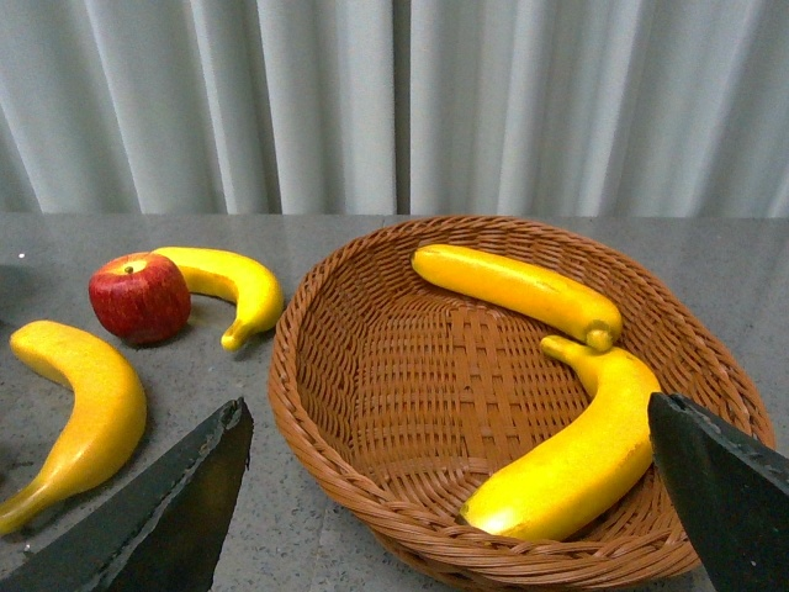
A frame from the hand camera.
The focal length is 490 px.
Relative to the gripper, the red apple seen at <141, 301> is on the left.
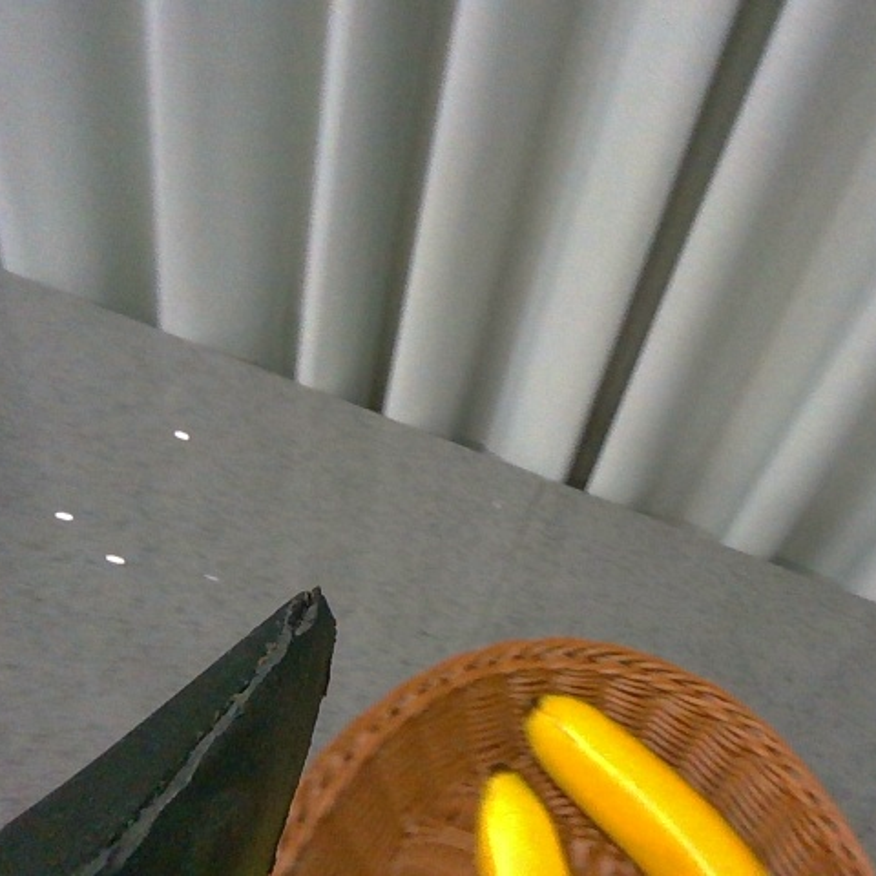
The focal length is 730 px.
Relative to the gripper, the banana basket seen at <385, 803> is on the left.
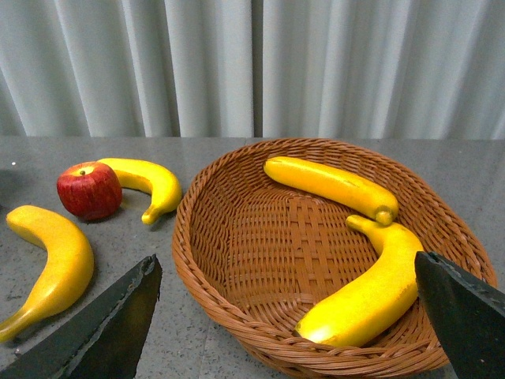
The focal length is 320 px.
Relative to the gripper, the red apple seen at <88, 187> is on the left.
